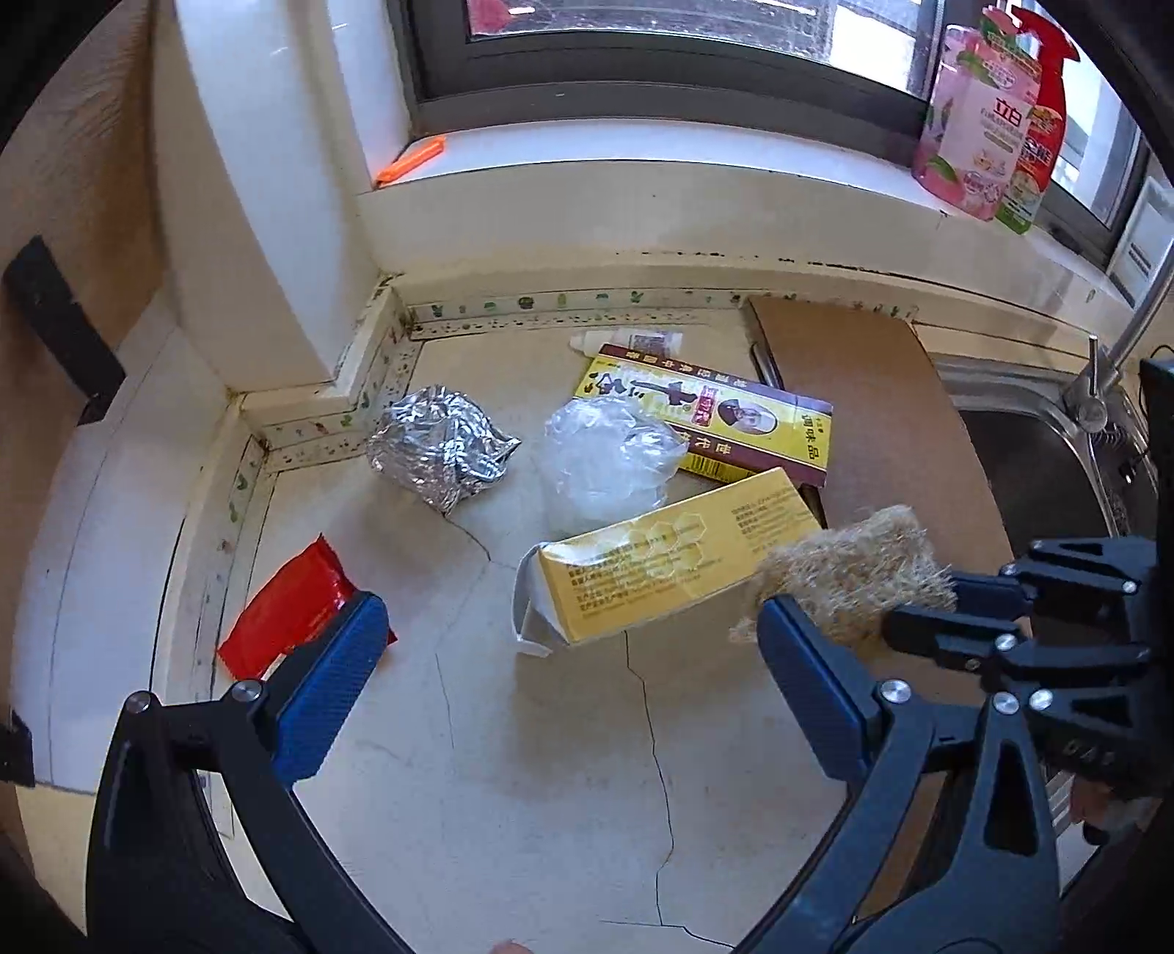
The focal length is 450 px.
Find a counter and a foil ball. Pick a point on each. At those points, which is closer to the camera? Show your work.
Counter: pixel (514, 771), depth ~ 16.9 cm
Foil ball: pixel (441, 448), depth ~ 22.7 cm
Depths: 16.9 < 22.7
Closer to the camera: counter
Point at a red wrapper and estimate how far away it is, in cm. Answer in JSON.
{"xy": [290, 606], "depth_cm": 19.7}
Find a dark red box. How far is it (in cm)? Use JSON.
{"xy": [727, 423], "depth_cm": 23.5}
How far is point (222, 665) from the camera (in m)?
0.183
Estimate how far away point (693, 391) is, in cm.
25.0
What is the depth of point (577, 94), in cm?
29.7
